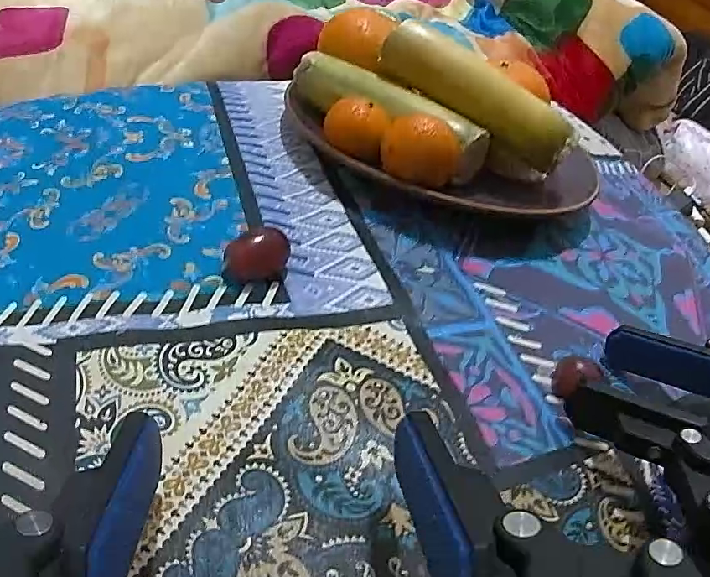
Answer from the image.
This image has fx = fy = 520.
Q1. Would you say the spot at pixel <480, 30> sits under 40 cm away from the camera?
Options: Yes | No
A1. No

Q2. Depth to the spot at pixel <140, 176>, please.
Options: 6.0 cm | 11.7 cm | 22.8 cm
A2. 22.8 cm

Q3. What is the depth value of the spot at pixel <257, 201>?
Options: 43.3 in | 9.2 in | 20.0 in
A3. 9.2 in

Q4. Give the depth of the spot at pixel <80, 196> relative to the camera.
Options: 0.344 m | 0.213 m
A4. 0.213 m

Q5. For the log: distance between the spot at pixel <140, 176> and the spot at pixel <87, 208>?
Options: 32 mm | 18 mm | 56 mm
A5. 32 mm

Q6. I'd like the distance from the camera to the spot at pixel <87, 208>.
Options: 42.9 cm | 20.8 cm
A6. 20.8 cm

